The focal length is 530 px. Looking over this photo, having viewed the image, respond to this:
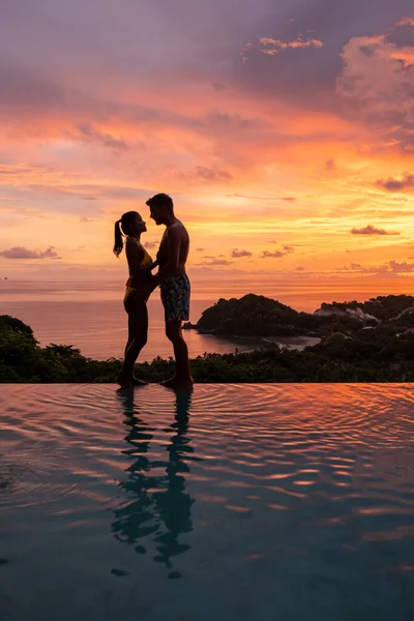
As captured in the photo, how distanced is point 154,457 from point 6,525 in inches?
53.2

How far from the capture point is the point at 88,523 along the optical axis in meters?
2.86

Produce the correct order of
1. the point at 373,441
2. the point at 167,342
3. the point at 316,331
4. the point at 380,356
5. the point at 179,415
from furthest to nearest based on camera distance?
the point at 316,331, the point at 167,342, the point at 380,356, the point at 179,415, the point at 373,441

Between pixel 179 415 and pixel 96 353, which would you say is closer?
pixel 179 415

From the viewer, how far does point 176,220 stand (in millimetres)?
6773

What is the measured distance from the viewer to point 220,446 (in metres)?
4.28

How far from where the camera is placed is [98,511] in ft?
9.83

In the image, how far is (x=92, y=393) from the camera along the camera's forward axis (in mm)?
6465

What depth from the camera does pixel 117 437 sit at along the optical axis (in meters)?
4.52

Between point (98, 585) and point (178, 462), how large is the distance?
1.62 m

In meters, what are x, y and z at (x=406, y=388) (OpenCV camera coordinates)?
(2.54, 1.00, 6.82)

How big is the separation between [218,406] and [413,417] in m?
1.99

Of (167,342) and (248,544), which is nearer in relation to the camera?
(248,544)

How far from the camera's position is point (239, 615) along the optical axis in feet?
7.02

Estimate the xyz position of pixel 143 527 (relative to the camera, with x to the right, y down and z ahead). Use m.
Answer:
(-0.34, 1.15, 2.84)

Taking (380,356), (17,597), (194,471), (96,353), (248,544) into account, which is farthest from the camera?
(96,353)

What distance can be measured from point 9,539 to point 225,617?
1202mm

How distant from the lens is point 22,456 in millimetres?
3963

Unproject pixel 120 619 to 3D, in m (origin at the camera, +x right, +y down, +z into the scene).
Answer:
(-0.34, 1.21, 2.09)

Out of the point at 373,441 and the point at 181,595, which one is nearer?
the point at 181,595

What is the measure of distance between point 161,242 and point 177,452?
330cm

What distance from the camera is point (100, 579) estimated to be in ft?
7.68

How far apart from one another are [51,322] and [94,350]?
30883mm
